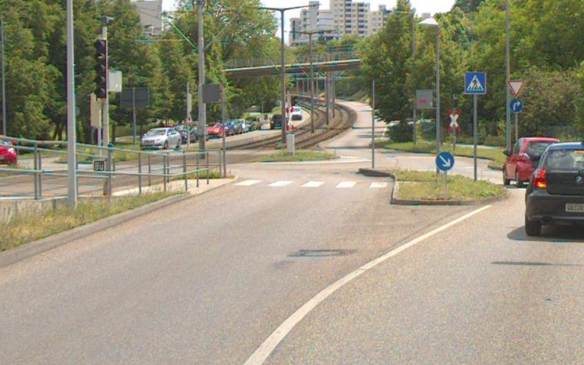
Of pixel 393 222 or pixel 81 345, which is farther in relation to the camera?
pixel 393 222

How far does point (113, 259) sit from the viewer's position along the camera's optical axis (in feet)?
49.8

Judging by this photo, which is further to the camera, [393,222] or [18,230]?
[393,222]

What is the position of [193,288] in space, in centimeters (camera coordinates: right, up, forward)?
(-99, -102, 1245)

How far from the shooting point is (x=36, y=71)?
248ft

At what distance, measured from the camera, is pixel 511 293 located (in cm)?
1176

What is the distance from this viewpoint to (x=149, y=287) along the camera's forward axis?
12.5 metres

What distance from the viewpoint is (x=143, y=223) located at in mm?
20923

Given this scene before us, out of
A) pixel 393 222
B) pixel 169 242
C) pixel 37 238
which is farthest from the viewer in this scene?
pixel 393 222

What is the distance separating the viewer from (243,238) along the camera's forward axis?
17843 mm

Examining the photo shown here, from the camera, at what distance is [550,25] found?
75398 mm

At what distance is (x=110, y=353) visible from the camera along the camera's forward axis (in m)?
8.93

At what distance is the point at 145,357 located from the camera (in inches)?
342

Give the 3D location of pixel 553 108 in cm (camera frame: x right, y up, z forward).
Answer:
(1505, 404, 6829)

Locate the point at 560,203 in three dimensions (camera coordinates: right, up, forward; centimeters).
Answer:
(387, -30, 1714)

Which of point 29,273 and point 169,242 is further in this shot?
point 169,242

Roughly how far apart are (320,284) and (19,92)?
6524 centimetres

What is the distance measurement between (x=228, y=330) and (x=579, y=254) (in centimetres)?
732

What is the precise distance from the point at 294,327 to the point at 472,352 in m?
1.84

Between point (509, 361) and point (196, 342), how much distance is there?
243cm

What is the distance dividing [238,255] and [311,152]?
161 ft

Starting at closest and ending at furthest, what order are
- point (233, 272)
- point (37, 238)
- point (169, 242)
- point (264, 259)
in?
point (233, 272) → point (264, 259) → point (37, 238) → point (169, 242)

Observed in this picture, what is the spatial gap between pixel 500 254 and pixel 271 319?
6.02m
